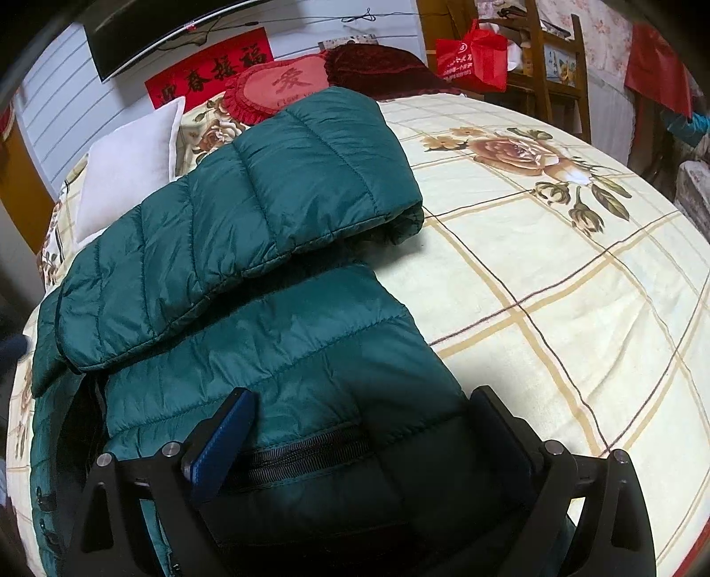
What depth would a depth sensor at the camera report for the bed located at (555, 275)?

0.139 meters.

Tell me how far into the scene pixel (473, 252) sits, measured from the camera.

0.164 meters.

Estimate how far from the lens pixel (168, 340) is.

0.144 meters.

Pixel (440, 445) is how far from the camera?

0.088 meters.

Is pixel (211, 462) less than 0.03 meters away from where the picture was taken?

No.

